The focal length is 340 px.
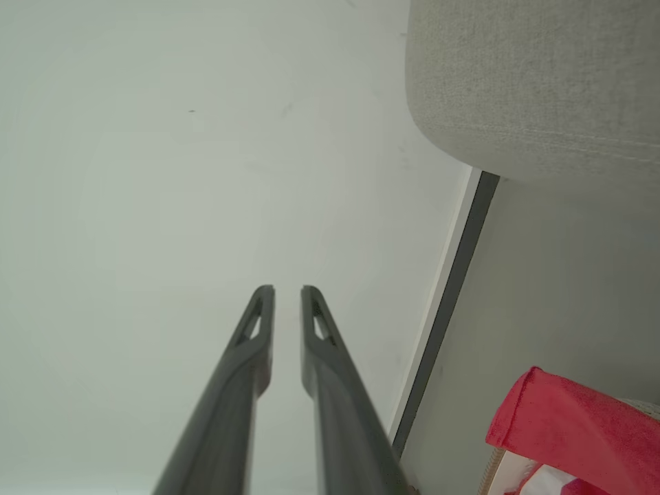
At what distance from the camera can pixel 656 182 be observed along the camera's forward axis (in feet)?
0.554

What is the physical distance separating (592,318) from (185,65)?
73.6 centimetres

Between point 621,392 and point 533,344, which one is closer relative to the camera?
point 621,392

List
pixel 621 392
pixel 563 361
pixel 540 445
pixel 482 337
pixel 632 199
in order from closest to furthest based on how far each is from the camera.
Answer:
pixel 632 199, pixel 540 445, pixel 621 392, pixel 563 361, pixel 482 337

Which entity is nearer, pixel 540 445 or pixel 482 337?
pixel 540 445

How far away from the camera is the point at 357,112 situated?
0.612 m

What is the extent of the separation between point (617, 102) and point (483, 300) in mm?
648

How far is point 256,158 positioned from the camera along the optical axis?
1.989 feet

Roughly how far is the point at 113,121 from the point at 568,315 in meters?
0.810

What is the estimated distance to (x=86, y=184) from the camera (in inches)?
22.21

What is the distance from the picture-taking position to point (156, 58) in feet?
1.718

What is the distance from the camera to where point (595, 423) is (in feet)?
1.063

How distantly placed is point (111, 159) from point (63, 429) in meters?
0.711

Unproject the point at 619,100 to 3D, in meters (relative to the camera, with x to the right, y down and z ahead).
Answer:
(0.130, -0.066, 0.164)

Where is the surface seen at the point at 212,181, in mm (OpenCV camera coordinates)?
(-218, -122, 605)

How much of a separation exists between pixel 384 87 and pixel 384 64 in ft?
0.116

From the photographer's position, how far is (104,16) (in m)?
0.489

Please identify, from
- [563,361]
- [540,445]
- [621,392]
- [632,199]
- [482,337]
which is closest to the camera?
[632,199]

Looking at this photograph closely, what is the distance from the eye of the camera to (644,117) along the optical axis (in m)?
0.156

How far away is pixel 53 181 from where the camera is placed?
550 millimetres

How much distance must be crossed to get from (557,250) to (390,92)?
1.267ft

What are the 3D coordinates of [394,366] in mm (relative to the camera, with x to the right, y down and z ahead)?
(160, 298, 835)

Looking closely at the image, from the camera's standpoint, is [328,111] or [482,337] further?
[482,337]
